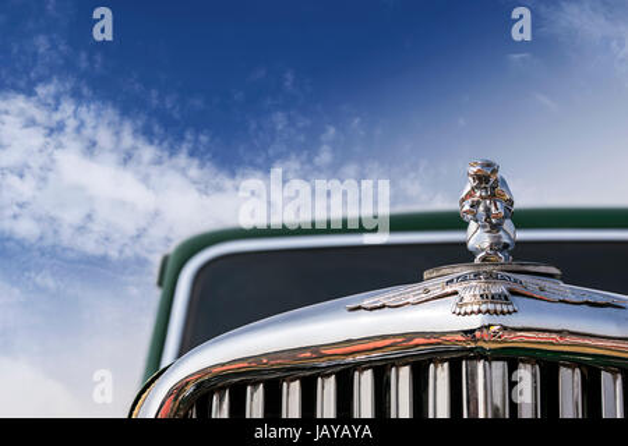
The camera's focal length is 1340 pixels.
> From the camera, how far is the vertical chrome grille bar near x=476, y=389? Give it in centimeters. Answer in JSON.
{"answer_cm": 95.7}
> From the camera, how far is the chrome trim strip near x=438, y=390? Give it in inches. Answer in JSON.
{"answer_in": 38.0}
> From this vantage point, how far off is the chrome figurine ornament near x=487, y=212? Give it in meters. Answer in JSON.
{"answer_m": 1.049}
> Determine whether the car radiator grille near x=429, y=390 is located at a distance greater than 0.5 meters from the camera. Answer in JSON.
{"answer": true}
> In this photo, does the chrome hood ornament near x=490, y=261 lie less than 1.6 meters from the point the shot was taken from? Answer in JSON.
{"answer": true}
